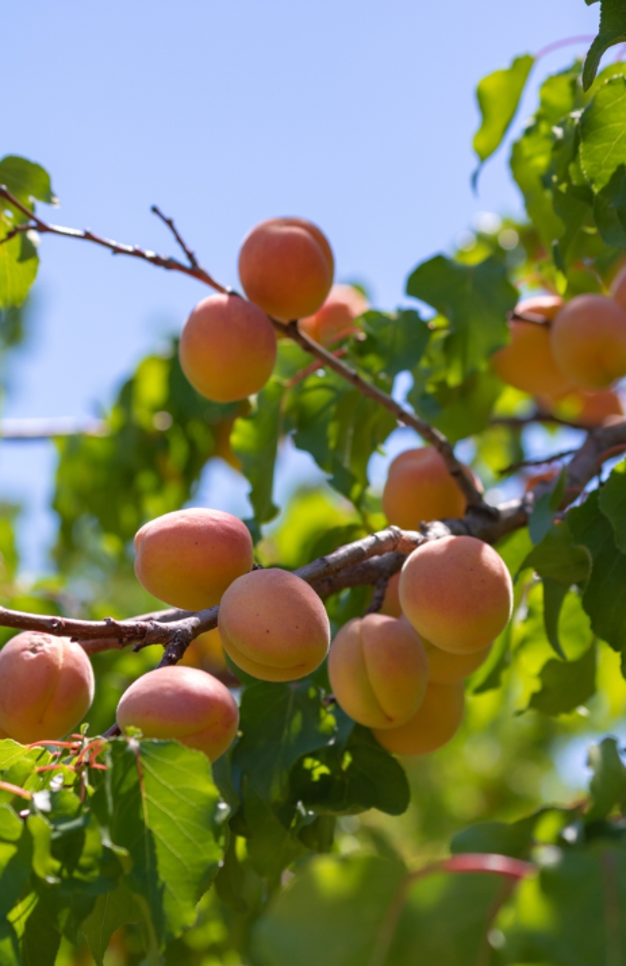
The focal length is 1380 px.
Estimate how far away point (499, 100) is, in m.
0.733
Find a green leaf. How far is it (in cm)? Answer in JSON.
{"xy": [164, 826], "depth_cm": 46.3}
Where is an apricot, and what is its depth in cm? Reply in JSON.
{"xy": [181, 709], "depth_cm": 49.6}
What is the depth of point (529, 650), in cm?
72.0
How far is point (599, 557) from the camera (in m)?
0.586
